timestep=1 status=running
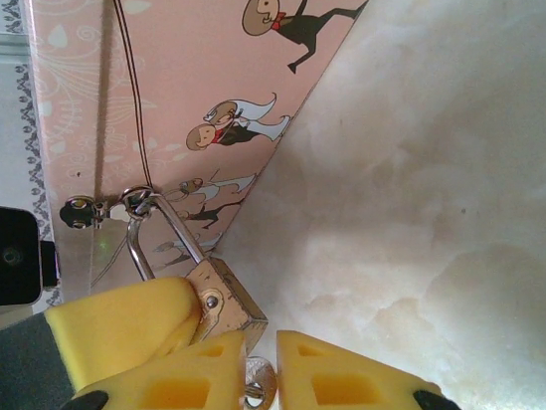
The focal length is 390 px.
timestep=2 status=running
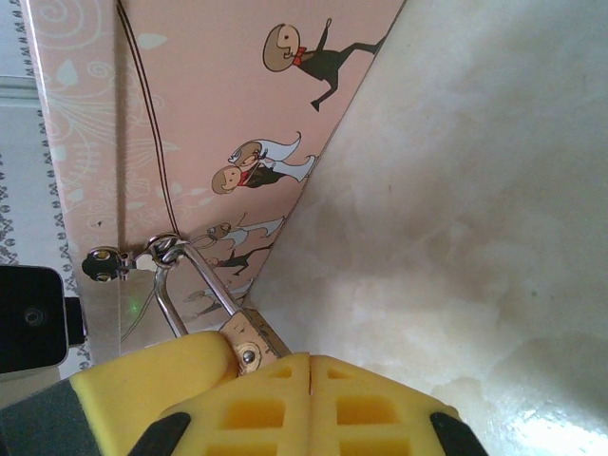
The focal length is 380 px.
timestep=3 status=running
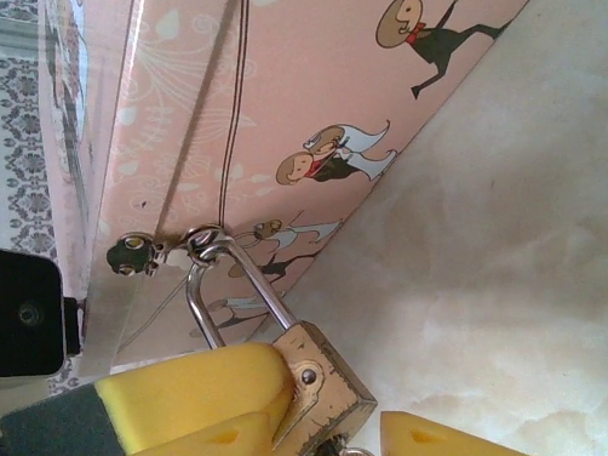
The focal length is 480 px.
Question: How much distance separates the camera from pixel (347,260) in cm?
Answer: 17.7 centimetres

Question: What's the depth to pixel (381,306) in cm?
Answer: 16.2 centimetres

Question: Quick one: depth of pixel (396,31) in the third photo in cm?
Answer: 10.7 centimetres

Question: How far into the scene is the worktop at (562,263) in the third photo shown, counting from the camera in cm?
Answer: 10.7 centimetres

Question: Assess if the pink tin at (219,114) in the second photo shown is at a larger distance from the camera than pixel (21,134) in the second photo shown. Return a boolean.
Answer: false

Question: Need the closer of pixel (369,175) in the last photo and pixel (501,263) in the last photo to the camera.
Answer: pixel (501,263) in the last photo

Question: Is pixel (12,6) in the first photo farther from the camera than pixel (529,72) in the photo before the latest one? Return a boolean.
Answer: true

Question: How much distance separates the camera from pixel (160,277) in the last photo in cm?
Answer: 15.4 centimetres

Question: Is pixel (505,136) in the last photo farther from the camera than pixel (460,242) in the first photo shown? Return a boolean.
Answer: true

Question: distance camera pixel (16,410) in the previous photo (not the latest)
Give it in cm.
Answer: 9.9 centimetres

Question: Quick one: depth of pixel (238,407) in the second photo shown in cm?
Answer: 7.1 centimetres

